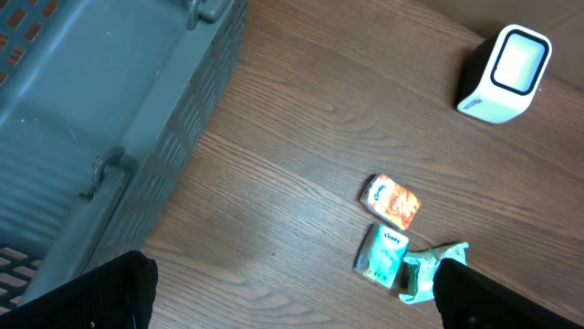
Width-wise, the snack bag located at (392, 202) comes in at 53 mm.
The snack bag located at (392, 202) is at a depth of 422 mm.
The distance from the camera to the grey basket is 393 mm.
